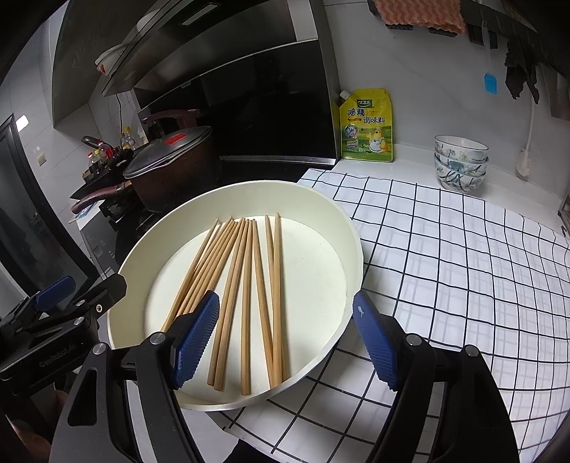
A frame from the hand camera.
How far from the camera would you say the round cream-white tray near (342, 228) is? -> ~221 mm.
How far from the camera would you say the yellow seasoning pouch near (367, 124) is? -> ~422 mm.
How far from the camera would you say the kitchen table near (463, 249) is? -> ~237 mm.
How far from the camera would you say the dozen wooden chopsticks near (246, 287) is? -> ~239 mm.
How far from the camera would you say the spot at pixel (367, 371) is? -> ~171 mm.
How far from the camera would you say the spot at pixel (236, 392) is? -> ~157 mm.
